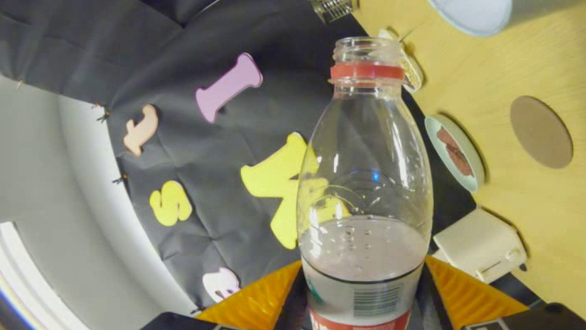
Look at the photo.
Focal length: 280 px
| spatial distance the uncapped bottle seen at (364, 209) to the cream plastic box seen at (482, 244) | 50.4 centimetres |
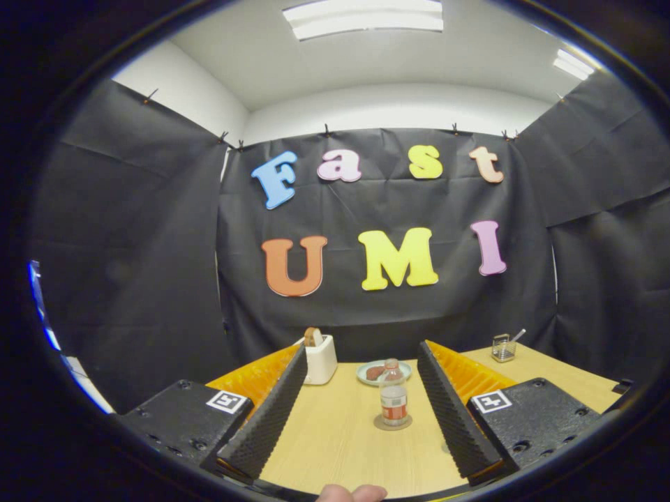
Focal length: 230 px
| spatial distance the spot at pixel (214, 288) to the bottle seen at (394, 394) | 98.0 centimetres |
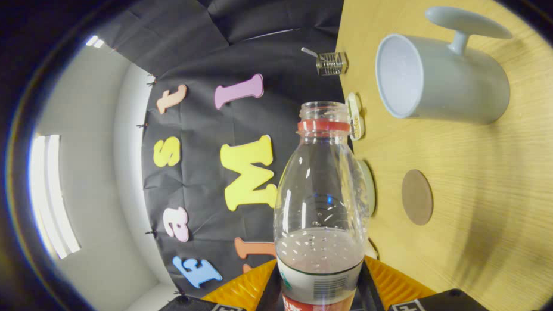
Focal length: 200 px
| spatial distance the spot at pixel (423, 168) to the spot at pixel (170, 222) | 128.9 centimetres |
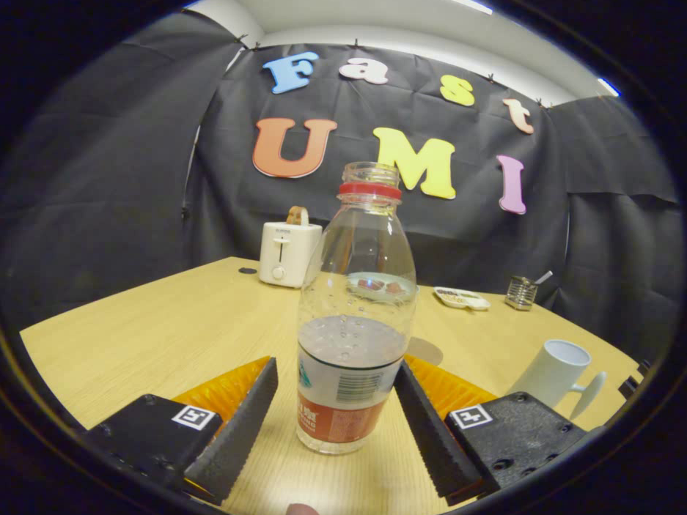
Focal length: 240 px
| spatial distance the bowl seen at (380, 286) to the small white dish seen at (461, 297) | 60.9 centimetres |
